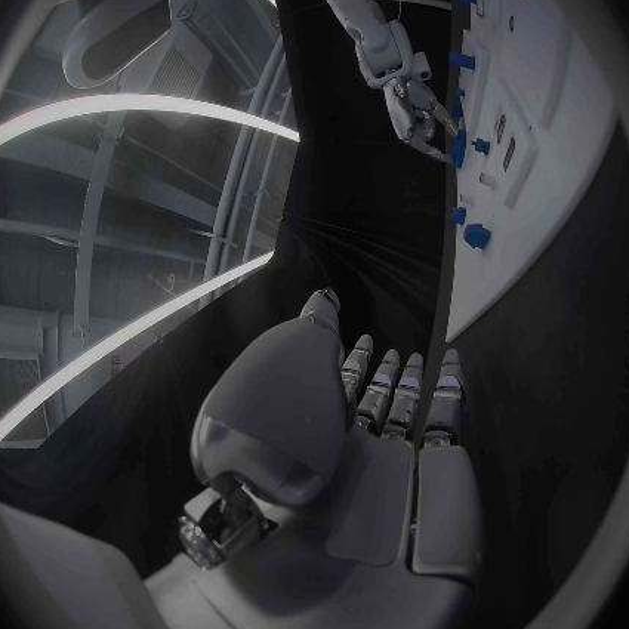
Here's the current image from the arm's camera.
[request] Between the surface at (471,363) and the surface at (141,392), what's closest to the camera?
[reply] surface at (471,363)
[request] Between the surface at (156,384) and the surface at (179,197), what's closest to the camera?
[reply] surface at (156,384)
[request] Between the surface at (483,298) and the surface at (144,367), what's closest to the camera?
[reply] surface at (483,298)
[request] is the surface at (165,410) closer than 39 cm to the camera
True or false?
[reply] false
